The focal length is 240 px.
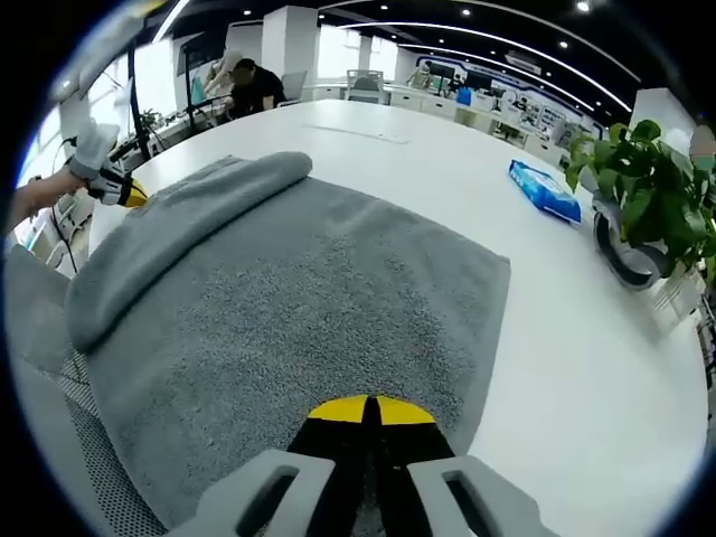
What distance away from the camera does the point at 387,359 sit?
13.3cm

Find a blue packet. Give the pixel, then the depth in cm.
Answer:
[545,188], 29.1 cm

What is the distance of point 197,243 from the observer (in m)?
0.187

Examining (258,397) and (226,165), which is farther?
(226,165)

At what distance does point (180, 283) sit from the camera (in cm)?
15.5

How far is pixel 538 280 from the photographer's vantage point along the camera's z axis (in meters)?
0.192

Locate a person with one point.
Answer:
(251,79)

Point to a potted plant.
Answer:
[639, 190]

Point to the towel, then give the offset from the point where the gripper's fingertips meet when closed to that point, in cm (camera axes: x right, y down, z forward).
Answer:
(312, 302), offset (-4.8, -4.4, 2.7)

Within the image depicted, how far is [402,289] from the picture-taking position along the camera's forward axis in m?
0.170

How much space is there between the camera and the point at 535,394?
120 millimetres

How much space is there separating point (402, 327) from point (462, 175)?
1.023 feet

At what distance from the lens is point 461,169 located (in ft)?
1.161

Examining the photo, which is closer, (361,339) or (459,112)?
(361,339)

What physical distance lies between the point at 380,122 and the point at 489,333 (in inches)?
25.20

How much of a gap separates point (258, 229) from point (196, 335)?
0.114 m

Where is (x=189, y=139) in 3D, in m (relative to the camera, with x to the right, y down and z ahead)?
(-0.635, -0.522, 0.538)

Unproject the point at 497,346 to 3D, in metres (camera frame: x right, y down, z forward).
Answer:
(0.091, 0.043, 0.143)

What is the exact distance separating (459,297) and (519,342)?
0.060 m

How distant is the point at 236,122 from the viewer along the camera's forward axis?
24.29 inches

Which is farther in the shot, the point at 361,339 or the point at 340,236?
the point at 340,236
